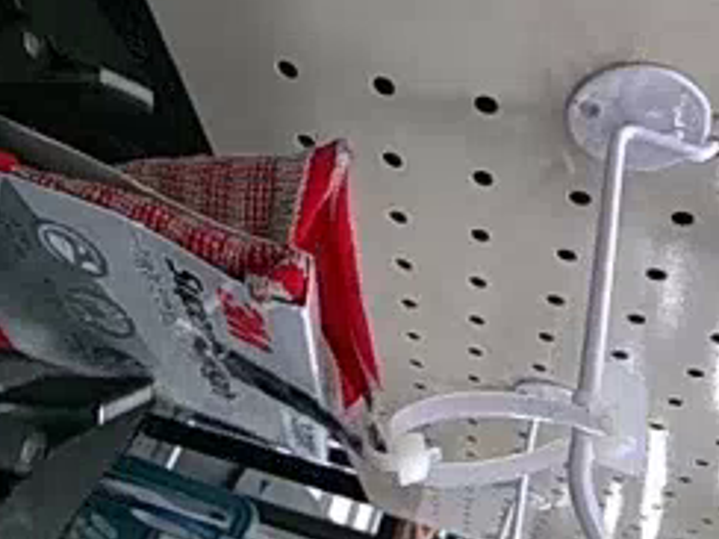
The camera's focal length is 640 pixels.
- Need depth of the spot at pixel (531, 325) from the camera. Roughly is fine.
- 25 cm
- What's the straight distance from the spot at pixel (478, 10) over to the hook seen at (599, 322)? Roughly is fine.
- 8 cm
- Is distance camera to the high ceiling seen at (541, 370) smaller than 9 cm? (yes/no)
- I don't see the high ceiling anywhere in the frame.
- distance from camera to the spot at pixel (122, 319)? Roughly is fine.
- 14 cm
